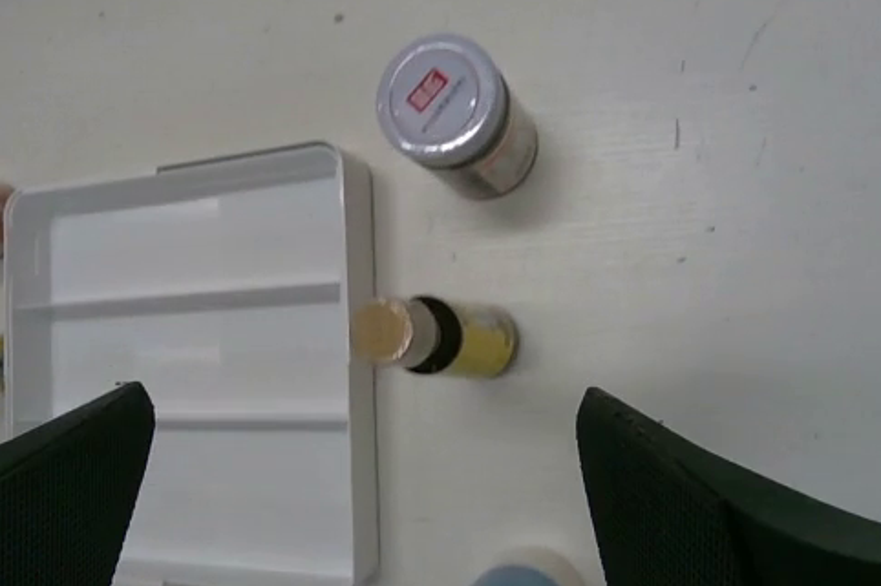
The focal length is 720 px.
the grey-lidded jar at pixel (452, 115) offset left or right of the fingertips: Right 3 centimeters
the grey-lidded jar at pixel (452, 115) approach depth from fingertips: 20 centimeters
